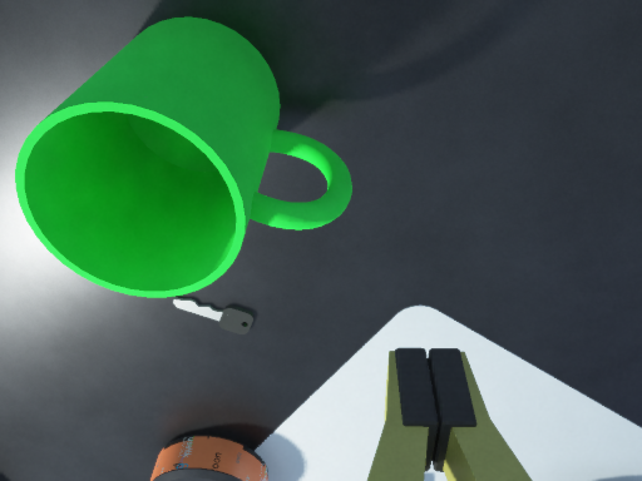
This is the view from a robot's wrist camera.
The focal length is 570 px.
What's the camera depth reading for the mug at (153, 179)?
a. 27 cm
b. 15 cm
a. 27 cm
What's the camera depth reading for the key at (225, 317)?
a. 63 cm
b. 35 cm
b. 35 cm
What's the camera depth reading for the point at (615, 348)?
a. 74 cm
b. 35 cm
b. 35 cm
What's the camera depth reading for the point at (62, 5)?
a. 46 cm
b. 25 cm
b. 25 cm
What's the camera depth reading for the point at (302, 29)?
a. 25 cm
b. 8 cm
c. 14 cm
d. 44 cm
a. 25 cm
What's the camera depth reading for the point at (395, 117)?
a. 16 cm
b. 27 cm
b. 27 cm
distance from camera to the point at (563, 454)?
a. 41 cm
b. 76 cm
c. 22 cm
a. 41 cm
the depth at the point at (572, 173)?
a. 8 cm
b. 4 cm
c. 28 cm
d. 15 cm
c. 28 cm
